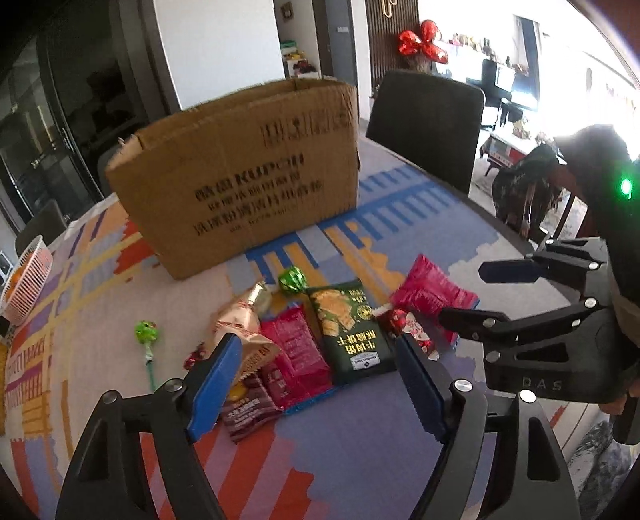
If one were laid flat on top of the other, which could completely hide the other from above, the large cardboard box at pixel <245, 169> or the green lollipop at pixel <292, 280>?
the large cardboard box
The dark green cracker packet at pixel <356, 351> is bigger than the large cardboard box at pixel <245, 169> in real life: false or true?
false
